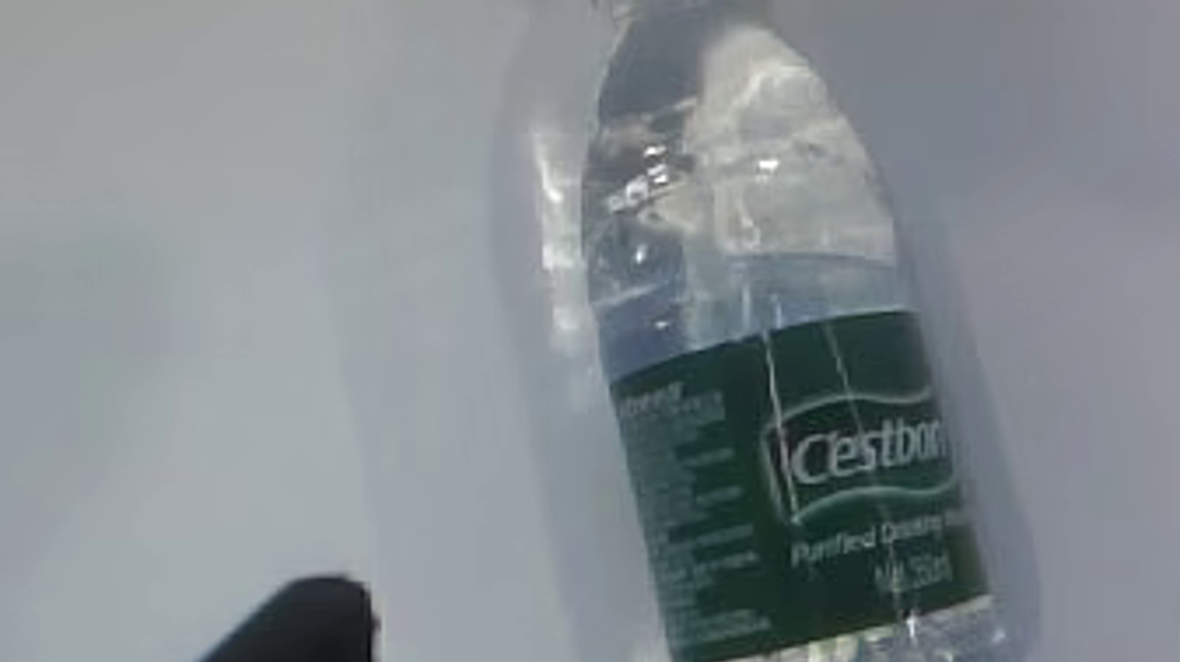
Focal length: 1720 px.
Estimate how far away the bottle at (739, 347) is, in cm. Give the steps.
Physical span ≈ 5.6 cm
Edge pixels: (610, 380), (909, 305)
Span in the image = sqrt((909 - 610)^2 + (380 - 305)^2) = 308 px
Depth = focal length * physical span / span in the image = 1720 * 5.6 / 308 = 31.3 cm
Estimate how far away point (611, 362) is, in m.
0.32
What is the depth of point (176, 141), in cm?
35.3
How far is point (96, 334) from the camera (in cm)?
34.5
